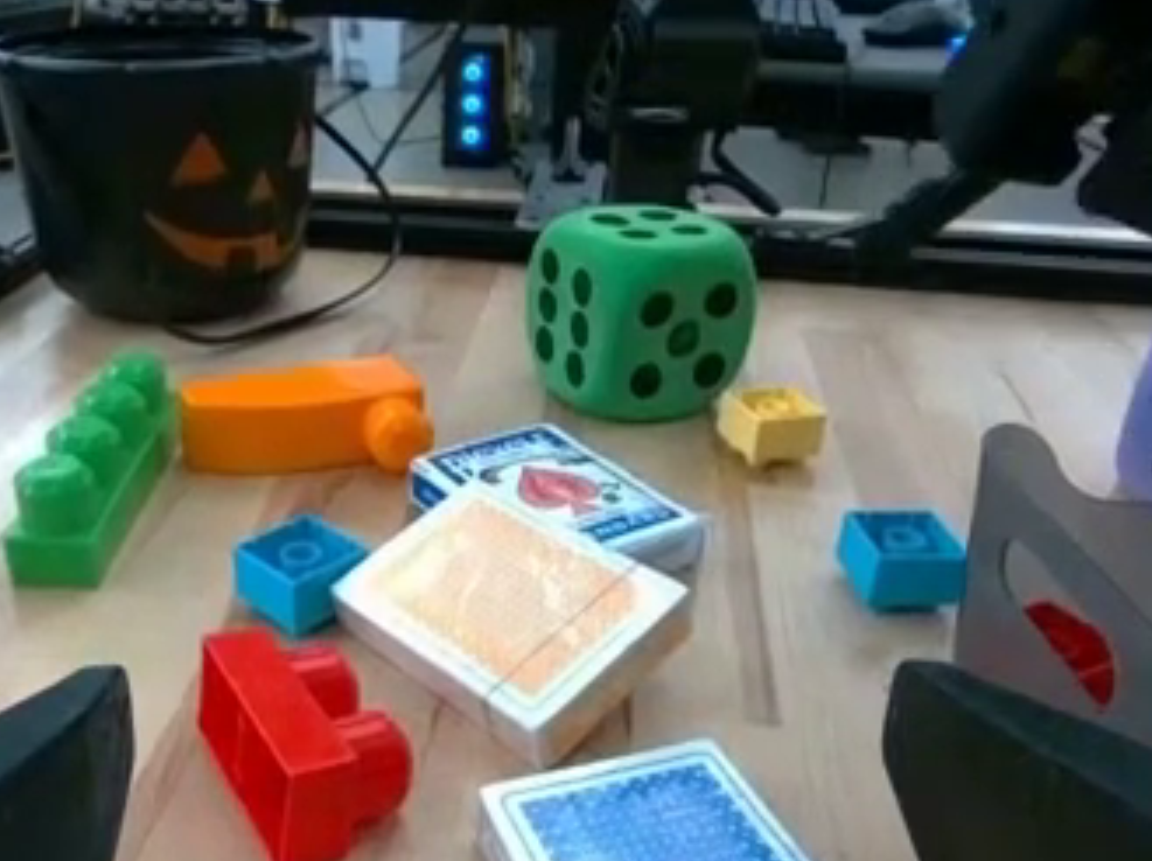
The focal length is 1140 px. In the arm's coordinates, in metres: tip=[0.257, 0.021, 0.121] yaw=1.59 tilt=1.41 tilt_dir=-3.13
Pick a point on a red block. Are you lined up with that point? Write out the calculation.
Red block: at (306, 750)
Going straight down, the gripper lands: below the picture
Error right in the picture ≈ -0.036 m
Error up in the picture ≈ 0.130 m
Picture right, in the arm's axes = (cos(yaw), sin(yaw)) = (cos(1.59), sin(1.59)) = (-0.019, 1.000)
Picture up, in the arm's axes = (-sin(yaw), cos(yaw)) = (-1.000, -0.019)
Move = error right × picture right + error up × picture up = -0.036 × (-0.019, 1.000) + 0.130 × (-1.000, -0.019) = (-0.129, -0.038) m
New position = tip + move = (0.257, 0.021) + (-0.129, -0.038) = (0.128, -0.017) m
Length of the move = √((-0.129)² + (-0.038)²) = 0.134 m
Lined up (within 0.02 m)? 0.134 ≥ 0.02, so no
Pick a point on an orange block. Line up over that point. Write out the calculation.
Orange block: at (306, 411)
Going straight down, the gripper lands: below the picture
Error right in the picture ≈ -0.054 m
Error up in the picture ≈ 0.337 m
Picture right, in the arm's axes = (cos(yaw), sin(yaw)) = (cos(1.59), sin(1.59)) = (-0.019, 1.000)
Picture up, in the arm's axes = (-sin(yaw), cos(yaw)) = (-1.000, -0.019)
Move = error right × picture right + error up × picture up = -0.054 × (-0.019, 1.000) + 0.337 × (-1.000, -0.019) = (-0.336, -0.060) m
New position = tip + move = (0.257, 0.021) + (-0.336, -0.060) = (-0.079, -0.039) m
Length of the move = √((-0.336)² + (-0.060)²) = 0.341 m
Already lined up (within 0.02 m)? 0.341 ≥ 0.02, so no
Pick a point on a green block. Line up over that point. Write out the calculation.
Green block: at (85, 477)
Going straight down, the gripper lands: below the picture
Error right in the picture ≈ -0.123 m
Error up in the picture ≈ 0.260 m
Picture right, in the arm's axes = (cos(yaw), sin(yaw)) = (cos(1.59), sin(1.59)) = (-0.019, 1.000)
Picture up, in the arm's axes = (-sin(yaw), cos(yaw)) = (-1.000, -0.019)
Move = error right × picture right + error up × picture up = -0.123 × (-0.019, 1.000) + 0.260 × (-1.000, -0.019) = (-0.258, -0.128) m
New position = tip + move = (0.257, 0.021) + (-0.258, -0.128) = (-0.001, -0.107) m
Length of the move = √((-0.258)² + (-0.128)²) = 0.288 m
Already lined up (within 0.02 m)? 0.288 ≥ 0.02, so no
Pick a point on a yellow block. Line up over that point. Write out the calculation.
Yellow block: at (775, 421)
Going straight down, the gripper lands: below the picture
Error right in the picture ≈ 0.142 m
Error up in the picture ≈ 0.346 m
Picture right, in the arm's axes = (cos(yaw), sin(yaw)) = (cos(1.59), sin(1.59)) = (-0.019, 1.000)
Picture up, in the arm's axes = (-sin(yaw), cos(yaw)) = (-1.000, -0.019)
Move = error right × picture right + error up × picture up = 0.142 × (-0.019, 1.000) + 0.346 × (-1.000, -0.019) = (-0.349, 0.135) m
New position = tip + move = (0.257, 0.021) + (-0.349, 0.135) = (-0.092, 0.156) m
Length of the move = √((-0.349)² + 0.135²) = 0.374 m
Already lined up (within 0.02 m)? 0.374 ≥ 0.02, so no
